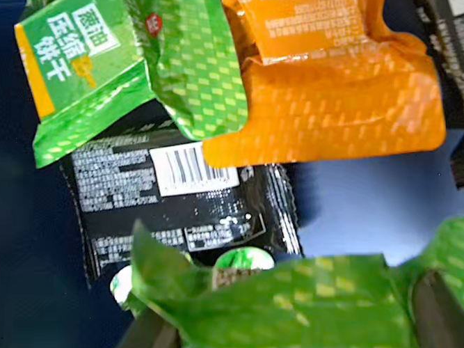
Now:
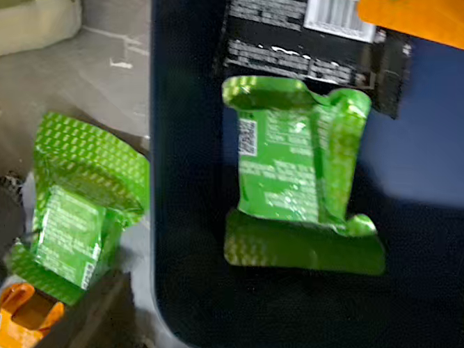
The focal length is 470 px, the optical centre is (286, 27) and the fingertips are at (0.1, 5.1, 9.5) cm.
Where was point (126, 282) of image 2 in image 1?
out of view
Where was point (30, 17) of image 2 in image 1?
out of view
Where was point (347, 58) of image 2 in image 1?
[221, 213]
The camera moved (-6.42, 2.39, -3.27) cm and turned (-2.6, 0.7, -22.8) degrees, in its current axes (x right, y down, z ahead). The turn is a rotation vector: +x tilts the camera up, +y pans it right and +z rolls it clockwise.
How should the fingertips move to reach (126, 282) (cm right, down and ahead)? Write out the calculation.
In image 1: out of view, so can't triangulate
Estimated depth ≈ 8.8 cm
Right of the camera ≈ -3.0 cm
Down from the camera ≈ 4.4 cm
Offset = (right, down, depth) - fingertips = (-3.0, 4.4, 8.8) - (0.1, 5.1, 9.5) = (-3.1, -0.7, -0.7) cm
If I closed now, would that point be between the fingertips? maybe
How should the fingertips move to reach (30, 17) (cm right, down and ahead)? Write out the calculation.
In image 1: out of view, so can't triangulate
Estimated depth ≈ 22.9 cm
Right of the camera = (x - centre x) · depth / focal length = (30 - 286) · 22.9 / 470 = -12.5 cm
Down from the camera = (y - centre y) · depth / focal length = (17 - 27) · 22.9 / 470 = -0.5 cm
Offset = (right, down, depth) - fingertips = (-12.5, -0.5, 22.9) - (0.1, 5.1, 9.5) = (-12.6, -5.6, 13.4) cm
If I closed now, would that point be between the fingertips? no
